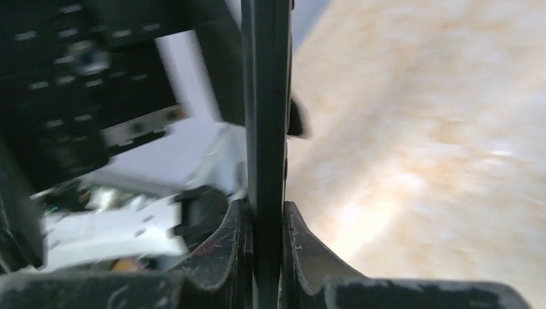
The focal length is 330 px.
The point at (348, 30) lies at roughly 465 millimetres from the camera.
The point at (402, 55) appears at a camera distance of 382 millimetres.
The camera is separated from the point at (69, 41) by 149 millimetres.
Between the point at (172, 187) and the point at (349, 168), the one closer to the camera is the point at (349, 168).
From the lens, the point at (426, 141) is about 332 millimetres away.
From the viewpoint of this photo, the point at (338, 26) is 485 millimetres away.
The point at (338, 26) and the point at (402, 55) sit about 138 millimetres from each other.
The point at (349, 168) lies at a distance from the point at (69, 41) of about 322 millimetres.
